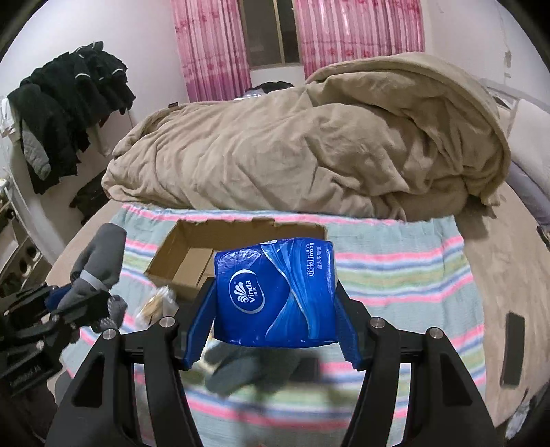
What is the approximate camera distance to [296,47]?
1924mm

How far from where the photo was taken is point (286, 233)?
1.037ft

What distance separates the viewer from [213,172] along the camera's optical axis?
1.508 feet

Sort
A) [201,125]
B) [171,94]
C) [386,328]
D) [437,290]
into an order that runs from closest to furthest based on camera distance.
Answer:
1. [386,328]
2. [437,290]
3. [201,125]
4. [171,94]

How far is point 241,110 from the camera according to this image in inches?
23.99

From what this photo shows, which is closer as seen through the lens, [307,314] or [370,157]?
[307,314]

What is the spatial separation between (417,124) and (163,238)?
1.842ft

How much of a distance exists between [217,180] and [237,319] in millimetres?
397

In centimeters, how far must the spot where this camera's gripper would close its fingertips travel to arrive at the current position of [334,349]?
17.0

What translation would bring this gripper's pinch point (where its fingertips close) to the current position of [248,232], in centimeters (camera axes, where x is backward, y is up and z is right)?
(-20.3, 2.6, -3.8)

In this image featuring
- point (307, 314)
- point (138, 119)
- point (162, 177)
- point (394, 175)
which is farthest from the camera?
point (138, 119)

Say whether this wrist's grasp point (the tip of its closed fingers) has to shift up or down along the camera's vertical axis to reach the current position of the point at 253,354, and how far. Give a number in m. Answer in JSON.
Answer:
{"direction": "down", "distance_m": 0.102}

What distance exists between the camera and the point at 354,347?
0.219 feet

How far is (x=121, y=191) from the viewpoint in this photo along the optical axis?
25.10 inches

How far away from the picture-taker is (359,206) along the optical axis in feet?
1.29

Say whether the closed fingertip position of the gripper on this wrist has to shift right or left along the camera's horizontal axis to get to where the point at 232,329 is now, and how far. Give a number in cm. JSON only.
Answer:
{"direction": "left", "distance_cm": 2.2}

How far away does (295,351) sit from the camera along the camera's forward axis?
220 millimetres

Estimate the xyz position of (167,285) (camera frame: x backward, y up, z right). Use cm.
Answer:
(-26.0, -8.3, -14.5)

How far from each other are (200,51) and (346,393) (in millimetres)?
3146

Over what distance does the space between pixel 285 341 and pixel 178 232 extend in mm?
313

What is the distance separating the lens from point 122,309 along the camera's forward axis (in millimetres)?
108

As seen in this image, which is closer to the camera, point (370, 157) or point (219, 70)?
point (370, 157)

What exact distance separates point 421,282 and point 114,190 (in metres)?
0.97

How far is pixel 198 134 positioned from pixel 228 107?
17.2 centimetres

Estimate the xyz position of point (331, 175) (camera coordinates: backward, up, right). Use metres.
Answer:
(-0.368, 0.090, 0.108)

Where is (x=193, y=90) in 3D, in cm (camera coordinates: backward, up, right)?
(-233.4, 185.8, -108.7)

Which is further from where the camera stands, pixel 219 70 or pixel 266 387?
pixel 219 70
